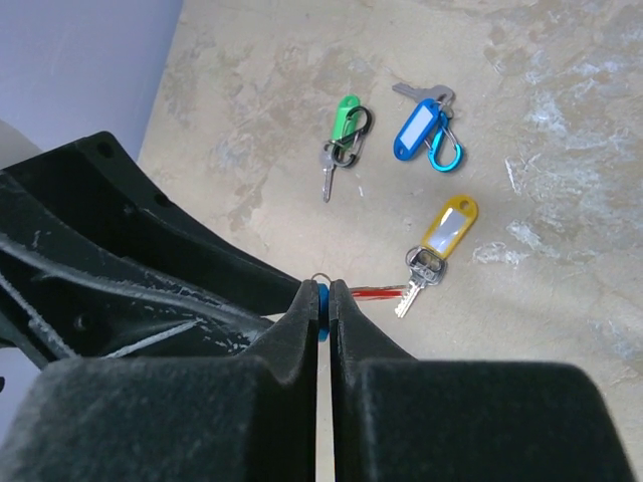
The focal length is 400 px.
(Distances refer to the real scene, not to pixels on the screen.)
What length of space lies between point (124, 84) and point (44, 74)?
96mm

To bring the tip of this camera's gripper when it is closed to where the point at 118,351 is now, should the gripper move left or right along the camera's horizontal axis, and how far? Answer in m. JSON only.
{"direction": "left", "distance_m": 0.081}

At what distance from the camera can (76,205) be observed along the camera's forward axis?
16.0 cm

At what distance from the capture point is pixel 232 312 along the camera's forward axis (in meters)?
0.145

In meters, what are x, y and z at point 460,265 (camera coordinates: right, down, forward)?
(0.088, 0.013, 0.261)

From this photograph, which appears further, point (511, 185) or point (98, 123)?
point (98, 123)

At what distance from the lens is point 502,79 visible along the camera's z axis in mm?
254

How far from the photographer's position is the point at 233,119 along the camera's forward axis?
443 mm

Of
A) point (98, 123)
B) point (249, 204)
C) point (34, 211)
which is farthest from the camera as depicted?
point (98, 123)

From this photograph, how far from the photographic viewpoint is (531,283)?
23.2cm

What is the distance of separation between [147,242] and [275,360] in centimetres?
12.1

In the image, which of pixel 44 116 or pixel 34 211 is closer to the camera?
pixel 34 211

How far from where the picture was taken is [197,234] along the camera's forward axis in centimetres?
17.0

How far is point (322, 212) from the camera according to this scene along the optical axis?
344 millimetres

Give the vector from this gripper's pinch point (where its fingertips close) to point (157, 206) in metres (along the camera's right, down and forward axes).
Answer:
(-0.074, -0.033, 0.023)

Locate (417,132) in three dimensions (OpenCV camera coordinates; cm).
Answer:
(6.3, -8.1, 28.0)

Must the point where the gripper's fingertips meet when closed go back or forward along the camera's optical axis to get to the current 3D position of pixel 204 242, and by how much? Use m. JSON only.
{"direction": "forward", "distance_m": 0.019}

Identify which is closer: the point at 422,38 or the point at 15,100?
the point at 422,38

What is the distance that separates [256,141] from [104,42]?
317 mm

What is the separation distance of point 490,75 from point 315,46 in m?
0.179

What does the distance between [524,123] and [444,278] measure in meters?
0.110

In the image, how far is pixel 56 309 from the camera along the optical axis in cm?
14.5

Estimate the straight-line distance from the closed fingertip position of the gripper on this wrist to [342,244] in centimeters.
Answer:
17.8

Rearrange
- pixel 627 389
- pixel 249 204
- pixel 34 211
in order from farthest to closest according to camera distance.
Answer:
pixel 249 204 → pixel 627 389 → pixel 34 211

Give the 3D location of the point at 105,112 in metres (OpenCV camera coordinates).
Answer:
(-0.326, -0.195, 0.572)

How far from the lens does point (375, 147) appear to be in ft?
1.032

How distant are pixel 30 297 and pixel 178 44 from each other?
0.520m
